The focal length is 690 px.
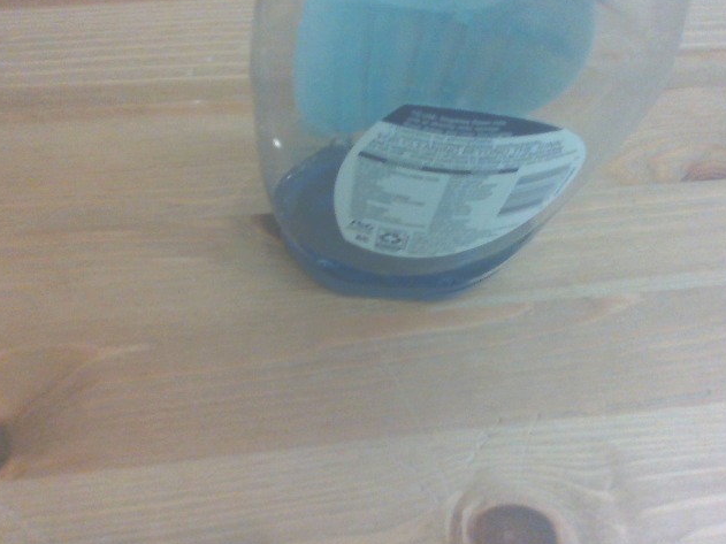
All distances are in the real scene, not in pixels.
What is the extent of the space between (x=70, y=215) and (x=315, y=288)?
10.2 centimetres

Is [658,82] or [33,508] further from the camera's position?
[658,82]

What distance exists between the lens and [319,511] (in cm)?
24.9

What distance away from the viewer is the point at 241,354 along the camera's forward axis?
26.6 cm

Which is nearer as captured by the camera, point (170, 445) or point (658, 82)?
point (170, 445)

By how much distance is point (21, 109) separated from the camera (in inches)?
11.55

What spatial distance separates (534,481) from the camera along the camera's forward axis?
0.259m

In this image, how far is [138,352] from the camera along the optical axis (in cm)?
26.3

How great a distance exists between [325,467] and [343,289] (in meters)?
0.068

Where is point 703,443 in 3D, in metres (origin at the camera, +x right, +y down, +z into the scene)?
(0.130, 0.066, 0.269)

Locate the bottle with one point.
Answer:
[456,167]

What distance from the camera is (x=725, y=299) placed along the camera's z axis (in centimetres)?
29.1

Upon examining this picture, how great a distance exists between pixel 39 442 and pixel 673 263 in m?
0.257

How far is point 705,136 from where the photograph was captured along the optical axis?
317 millimetres

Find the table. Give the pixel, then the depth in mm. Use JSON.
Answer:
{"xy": [167, 396], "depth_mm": 259}

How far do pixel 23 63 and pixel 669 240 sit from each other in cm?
28.5

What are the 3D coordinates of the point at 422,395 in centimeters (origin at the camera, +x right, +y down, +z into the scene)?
(2.3, 4.7, 26.6)

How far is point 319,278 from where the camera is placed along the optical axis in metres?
0.276
